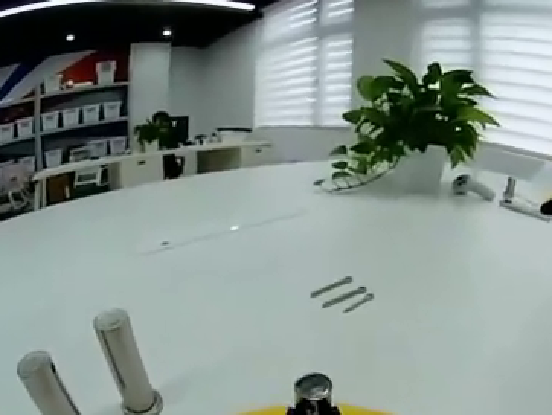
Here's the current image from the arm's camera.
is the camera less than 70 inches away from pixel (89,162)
no
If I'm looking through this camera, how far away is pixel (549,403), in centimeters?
~12.2 centimeters
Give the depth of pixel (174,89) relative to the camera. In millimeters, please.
~5201 millimeters
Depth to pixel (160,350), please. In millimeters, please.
~208 millimeters
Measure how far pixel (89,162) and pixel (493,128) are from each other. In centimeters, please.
~354.8 centimeters
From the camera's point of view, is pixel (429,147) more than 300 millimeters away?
yes
